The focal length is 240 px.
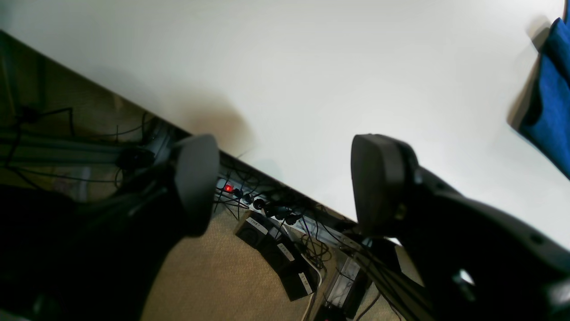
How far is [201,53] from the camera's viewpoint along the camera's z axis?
0.565ft

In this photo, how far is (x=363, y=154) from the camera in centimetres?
9.2

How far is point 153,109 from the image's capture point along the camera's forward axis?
0.168 m

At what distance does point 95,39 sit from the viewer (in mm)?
163

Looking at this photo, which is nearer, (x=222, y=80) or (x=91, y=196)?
(x=222, y=80)

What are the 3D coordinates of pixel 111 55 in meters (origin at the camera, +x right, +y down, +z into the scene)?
(-0.122, -0.074, 0.164)

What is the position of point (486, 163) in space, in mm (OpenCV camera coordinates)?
(159, 1, 193)

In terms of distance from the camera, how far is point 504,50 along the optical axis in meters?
0.195

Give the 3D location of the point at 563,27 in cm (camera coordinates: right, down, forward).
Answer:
(23.5, -11.6, 20.0)

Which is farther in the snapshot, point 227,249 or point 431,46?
point 227,249

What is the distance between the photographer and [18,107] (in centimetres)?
79.3

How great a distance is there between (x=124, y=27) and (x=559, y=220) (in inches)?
14.57

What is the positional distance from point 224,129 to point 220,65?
4.6 cm

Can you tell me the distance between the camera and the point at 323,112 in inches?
7.12

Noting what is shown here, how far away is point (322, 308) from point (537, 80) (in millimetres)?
886

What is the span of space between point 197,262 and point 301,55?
0.882 m

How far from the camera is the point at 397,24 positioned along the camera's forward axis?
18.9 cm

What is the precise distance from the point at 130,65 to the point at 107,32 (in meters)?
0.028

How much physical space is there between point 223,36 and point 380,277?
0.639 meters

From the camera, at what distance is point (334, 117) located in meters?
0.182

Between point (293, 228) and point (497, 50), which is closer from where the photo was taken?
point (497, 50)
